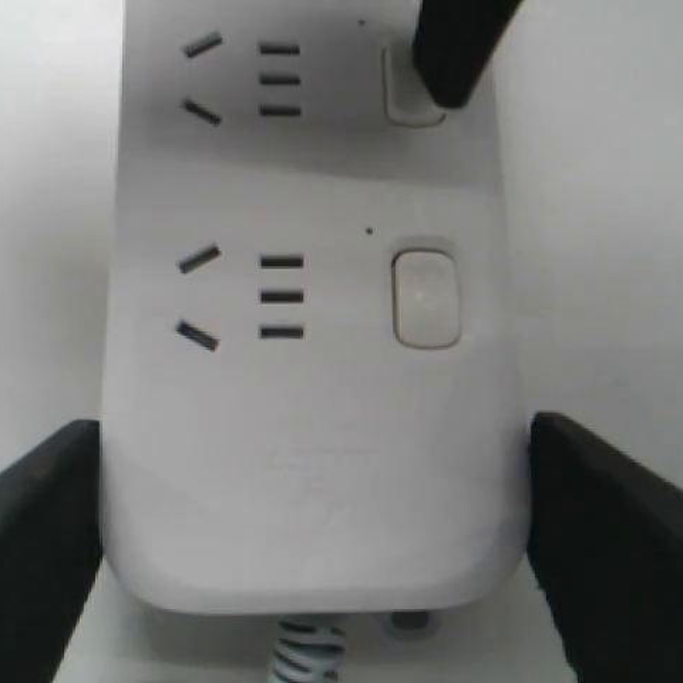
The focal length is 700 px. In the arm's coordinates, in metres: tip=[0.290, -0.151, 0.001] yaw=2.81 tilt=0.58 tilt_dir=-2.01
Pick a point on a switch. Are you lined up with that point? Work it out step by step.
Switch: pixel (427, 290)
Where the gripper would land: (318, 496)
Gap right in the image: about 0.015 m
Gap up in the image: about 0.032 m
Image right, in the arm's axes = (cos(yaw), sin(yaw)) = (cos(2.81), sin(2.81)) = (-0.946, 0.326)
Image up, in the arm's axes = (-sin(yaw), cos(yaw)) = (-0.326, -0.946)
Move = gap right * image right + gap up * image up = 0.015 * (-0.946, 0.326) + 0.032 * (-0.326, -0.946) = (-0.025, -0.025) m
Goal = tip + move = (0.290, -0.151) + (-0.025, -0.025) = (0.265, -0.176) m
Length of the move = sqrt((-0.025)^2 + (-0.025)^2) = 0.035 m
Lined up (within 0.02 m)? 0.035 >= 0.02, so no
